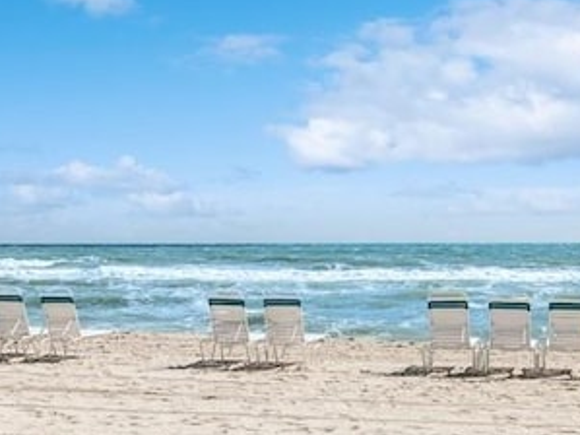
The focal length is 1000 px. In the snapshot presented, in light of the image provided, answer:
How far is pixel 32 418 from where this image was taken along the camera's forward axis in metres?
7.93

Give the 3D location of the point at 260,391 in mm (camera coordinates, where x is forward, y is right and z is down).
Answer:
(9659, -286, 1685)

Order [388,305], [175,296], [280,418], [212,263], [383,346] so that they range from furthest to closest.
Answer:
1. [212,263]
2. [175,296]
3. [388,305]
4. [383,346]
5. [280,418]

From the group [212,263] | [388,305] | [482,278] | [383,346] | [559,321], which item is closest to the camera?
[559,321]

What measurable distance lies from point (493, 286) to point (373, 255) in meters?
21.4

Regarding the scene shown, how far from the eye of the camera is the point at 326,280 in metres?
33.6

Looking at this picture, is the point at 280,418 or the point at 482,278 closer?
the point at 280,418

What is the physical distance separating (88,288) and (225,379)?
66.0 ft

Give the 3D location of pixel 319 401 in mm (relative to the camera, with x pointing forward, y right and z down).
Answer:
(9026, 256, 1654)

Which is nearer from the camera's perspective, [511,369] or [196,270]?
[511,369]

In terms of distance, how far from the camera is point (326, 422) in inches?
312

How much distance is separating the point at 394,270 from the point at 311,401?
103 ft

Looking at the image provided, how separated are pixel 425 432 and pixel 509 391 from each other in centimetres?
249

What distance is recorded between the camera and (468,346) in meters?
11.3

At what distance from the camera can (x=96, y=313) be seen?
2177cm

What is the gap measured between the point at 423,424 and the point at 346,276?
27.8 meters

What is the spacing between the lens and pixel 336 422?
26.1ft

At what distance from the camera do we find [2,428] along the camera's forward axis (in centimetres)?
746

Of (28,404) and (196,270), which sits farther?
(196,270)

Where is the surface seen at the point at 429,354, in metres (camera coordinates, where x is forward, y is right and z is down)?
(11.66, 1.60, 1.58)

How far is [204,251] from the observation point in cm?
6401

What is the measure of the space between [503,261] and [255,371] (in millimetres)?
41188

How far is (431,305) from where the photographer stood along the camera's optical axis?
37.5 feet
